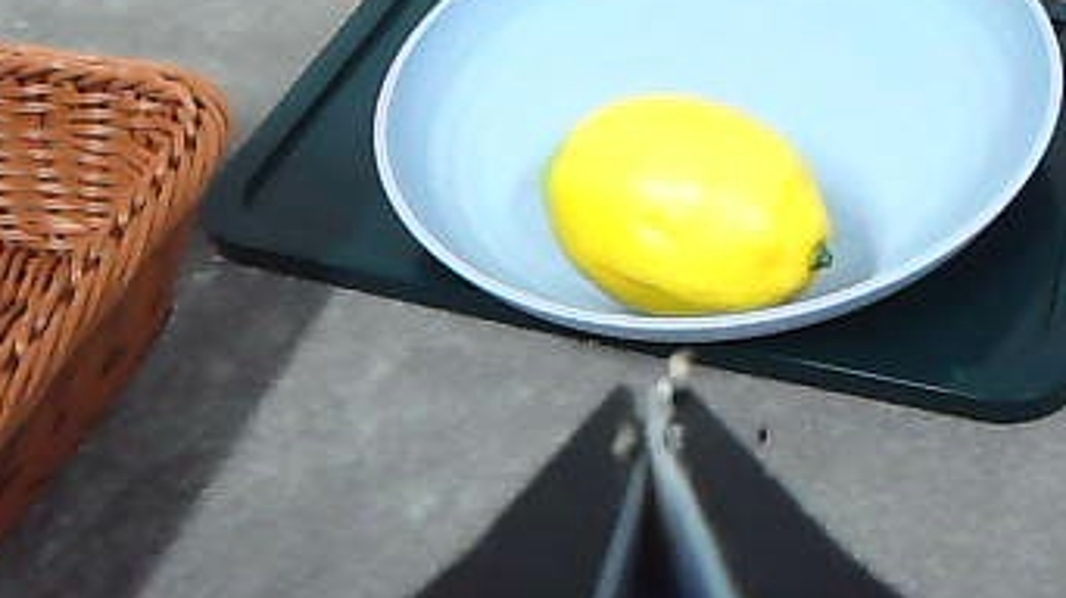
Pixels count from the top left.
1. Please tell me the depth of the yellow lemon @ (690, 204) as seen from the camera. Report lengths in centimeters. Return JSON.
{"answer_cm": 33.7}
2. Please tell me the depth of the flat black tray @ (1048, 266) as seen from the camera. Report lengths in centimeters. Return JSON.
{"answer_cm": 37.0}
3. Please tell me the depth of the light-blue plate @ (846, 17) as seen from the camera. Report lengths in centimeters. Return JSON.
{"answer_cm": 44.5}
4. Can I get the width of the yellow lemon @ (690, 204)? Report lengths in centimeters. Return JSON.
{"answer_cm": 7.0}
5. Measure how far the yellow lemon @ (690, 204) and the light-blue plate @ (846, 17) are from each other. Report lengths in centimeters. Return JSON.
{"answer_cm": 13.3}
